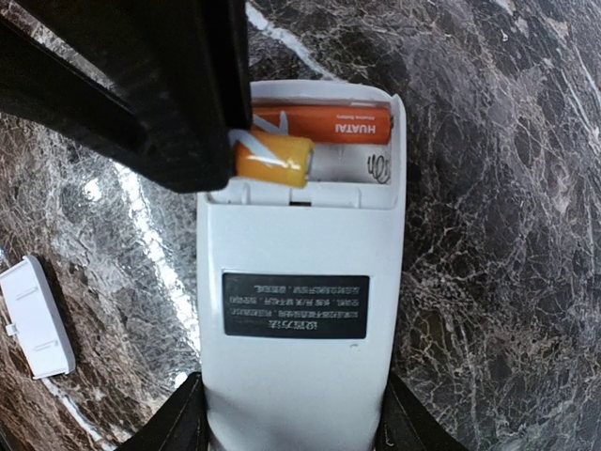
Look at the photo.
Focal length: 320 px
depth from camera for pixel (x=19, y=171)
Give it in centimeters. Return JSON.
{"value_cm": 10}

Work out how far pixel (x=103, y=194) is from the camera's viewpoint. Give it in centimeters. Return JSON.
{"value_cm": 10}

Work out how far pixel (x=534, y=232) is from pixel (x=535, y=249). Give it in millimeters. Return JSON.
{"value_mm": 6}

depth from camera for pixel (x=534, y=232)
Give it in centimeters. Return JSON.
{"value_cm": 10}

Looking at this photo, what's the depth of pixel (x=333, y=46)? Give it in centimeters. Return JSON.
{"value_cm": 10}

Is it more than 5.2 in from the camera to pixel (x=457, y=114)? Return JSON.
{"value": false}

